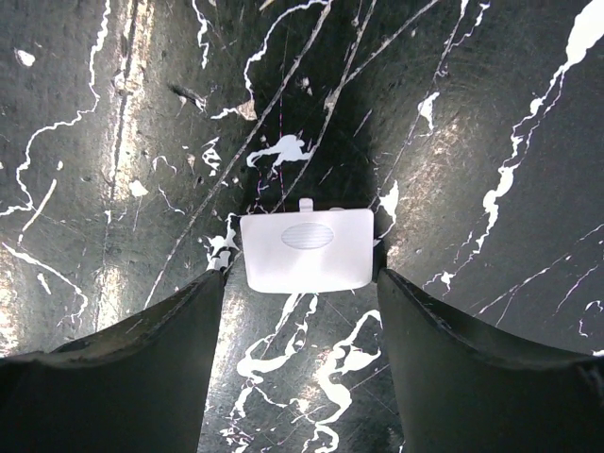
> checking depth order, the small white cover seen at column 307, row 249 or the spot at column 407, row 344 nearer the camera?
the spot at column 407, row 344
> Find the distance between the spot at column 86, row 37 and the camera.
107mm
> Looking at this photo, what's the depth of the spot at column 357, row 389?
191mm
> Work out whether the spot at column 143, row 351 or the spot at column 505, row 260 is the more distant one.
the spot at column 505, row 260
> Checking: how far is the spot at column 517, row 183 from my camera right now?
133mm
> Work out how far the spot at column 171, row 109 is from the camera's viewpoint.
118mm
